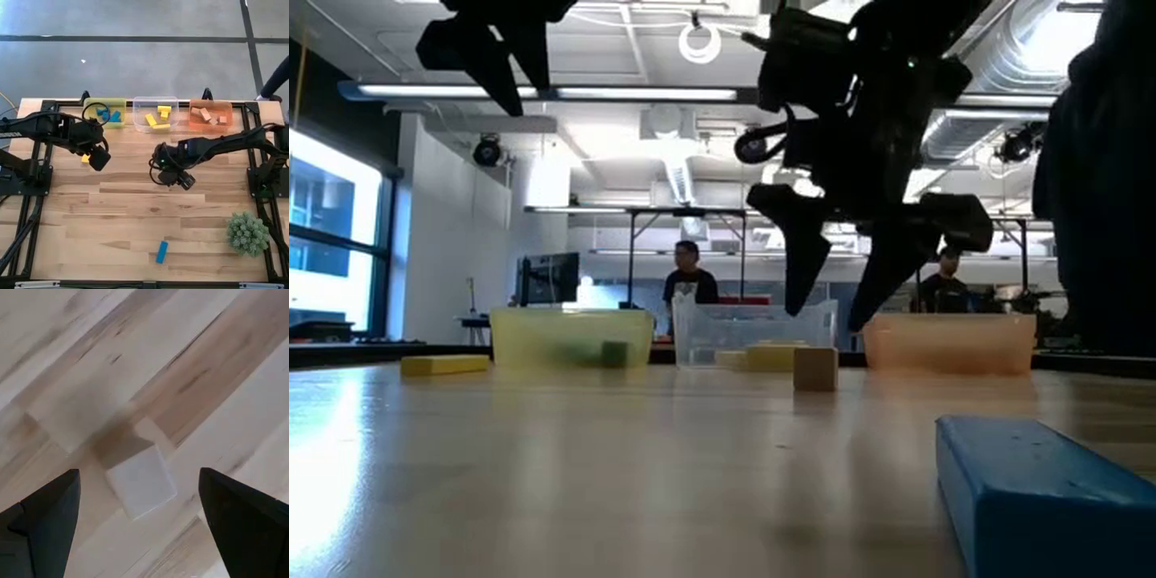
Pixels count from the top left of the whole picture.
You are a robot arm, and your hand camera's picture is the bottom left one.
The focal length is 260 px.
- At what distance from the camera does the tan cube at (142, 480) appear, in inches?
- Approx. 5.2 inches.
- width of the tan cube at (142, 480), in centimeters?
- Approx. 3.0 centimeters.
